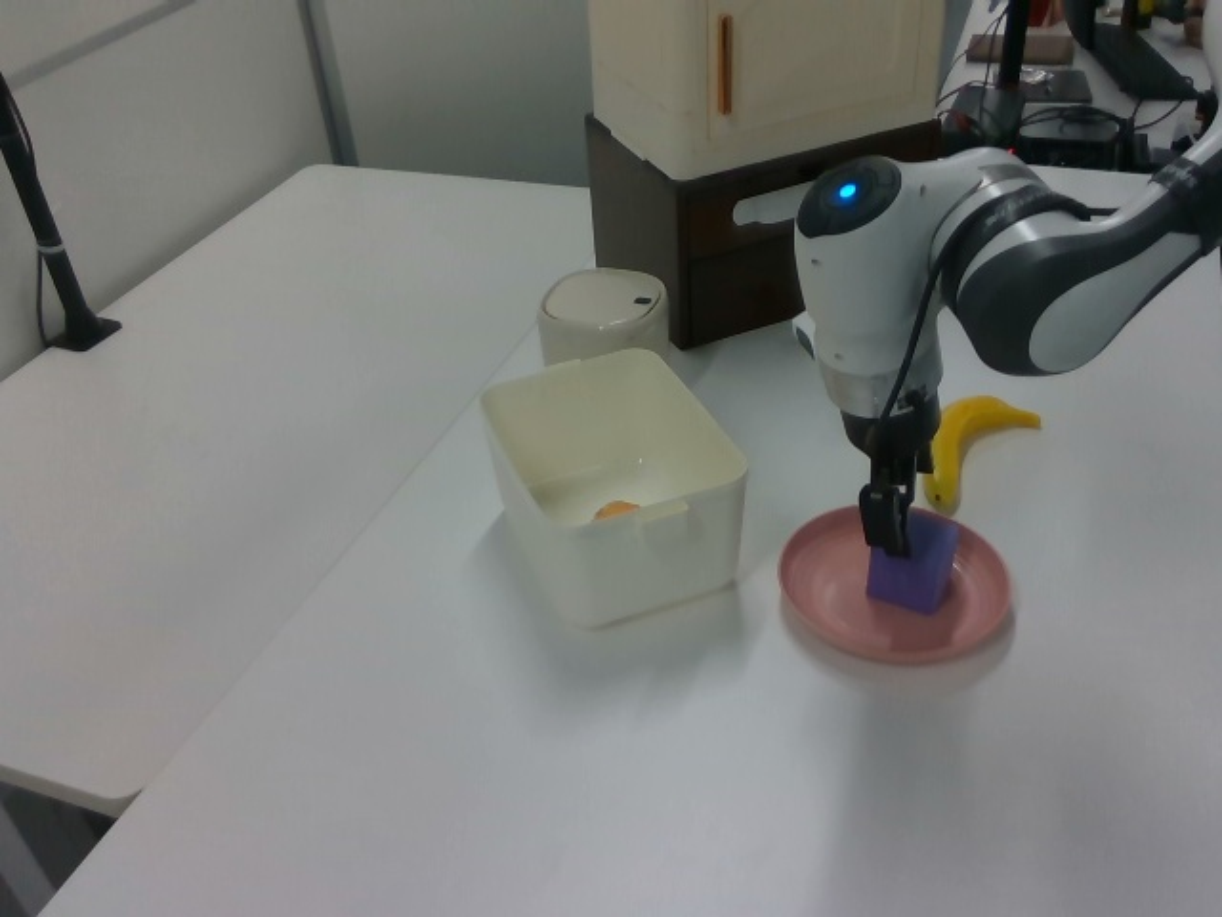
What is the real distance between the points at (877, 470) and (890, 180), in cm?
25.5
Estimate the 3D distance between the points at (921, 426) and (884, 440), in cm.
2.8
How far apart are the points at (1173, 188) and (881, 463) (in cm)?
29.4
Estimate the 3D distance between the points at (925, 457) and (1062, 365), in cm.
28.6
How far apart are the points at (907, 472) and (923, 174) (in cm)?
25.9
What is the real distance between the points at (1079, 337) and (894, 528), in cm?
24.4
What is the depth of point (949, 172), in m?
0.763
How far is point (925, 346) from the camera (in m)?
0.821
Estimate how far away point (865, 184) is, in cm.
74.7
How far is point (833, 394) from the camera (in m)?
0.865
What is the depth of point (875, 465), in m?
0.907
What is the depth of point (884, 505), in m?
0.891
